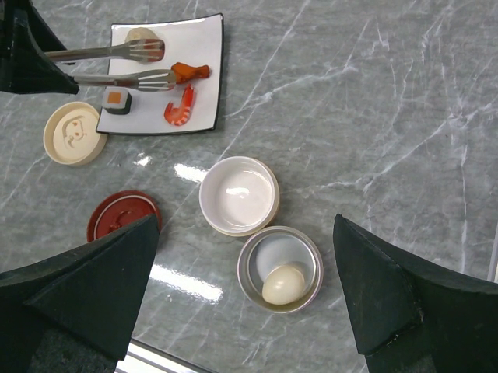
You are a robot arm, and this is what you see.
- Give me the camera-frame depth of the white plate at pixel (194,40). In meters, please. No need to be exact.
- 0.54 meters
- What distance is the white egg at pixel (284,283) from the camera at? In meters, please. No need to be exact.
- 0.41 meters
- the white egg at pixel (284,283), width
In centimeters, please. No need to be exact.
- 5 centimeters
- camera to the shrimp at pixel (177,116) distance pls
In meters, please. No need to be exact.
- 0.51 meters
